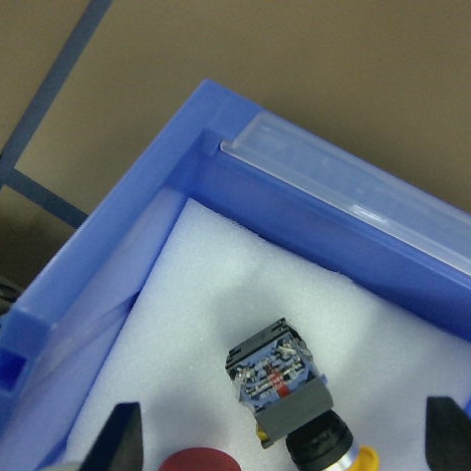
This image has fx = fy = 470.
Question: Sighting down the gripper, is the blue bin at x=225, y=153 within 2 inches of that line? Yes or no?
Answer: No.

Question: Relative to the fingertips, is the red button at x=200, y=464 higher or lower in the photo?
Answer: In the photo, the red button at x=200, y=464 appears lower than the fingertips.

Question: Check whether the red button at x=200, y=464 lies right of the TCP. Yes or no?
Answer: No.

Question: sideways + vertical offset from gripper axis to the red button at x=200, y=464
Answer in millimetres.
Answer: Shift 35 millimetres left and 62 millimetres down.

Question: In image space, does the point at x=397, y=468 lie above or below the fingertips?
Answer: The point at x=397, y=468 appears below the fingertips in the image.

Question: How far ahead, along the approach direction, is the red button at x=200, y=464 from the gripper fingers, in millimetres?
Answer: Something like 66 millimetres.

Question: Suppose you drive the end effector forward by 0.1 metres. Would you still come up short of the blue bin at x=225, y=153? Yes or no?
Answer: No.

